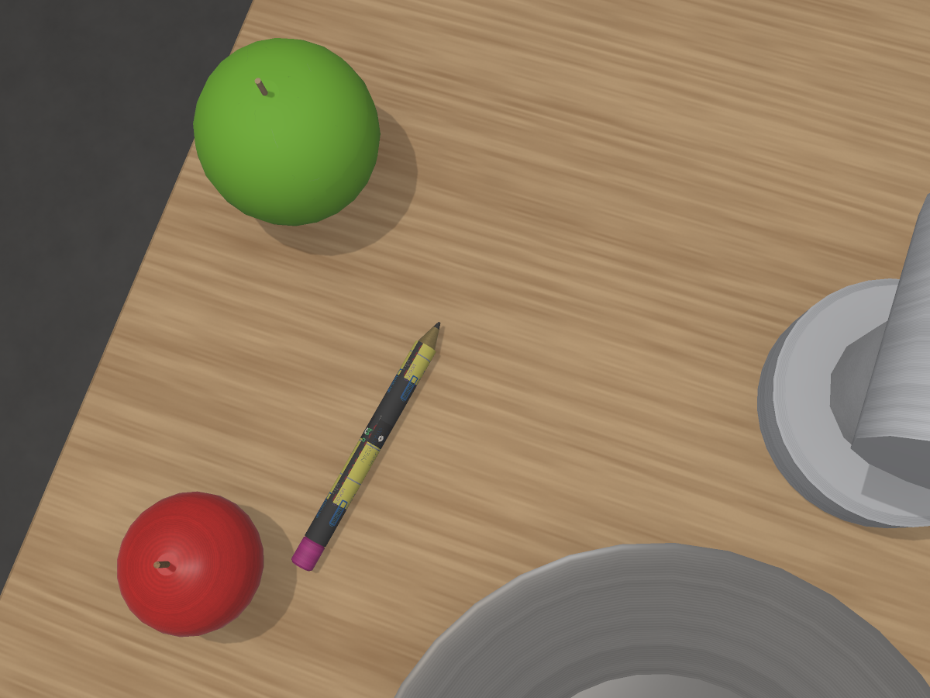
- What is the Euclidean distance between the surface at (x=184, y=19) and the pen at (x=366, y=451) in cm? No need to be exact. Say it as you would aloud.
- One hundred thirty-two centimetres
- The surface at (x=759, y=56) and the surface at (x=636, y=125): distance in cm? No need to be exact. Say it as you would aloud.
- Seven centimetres
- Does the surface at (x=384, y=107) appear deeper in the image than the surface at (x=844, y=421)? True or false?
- True
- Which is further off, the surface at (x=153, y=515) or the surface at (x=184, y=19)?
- The surface at (x=184, y=19)
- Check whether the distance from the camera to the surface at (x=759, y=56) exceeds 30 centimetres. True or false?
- True
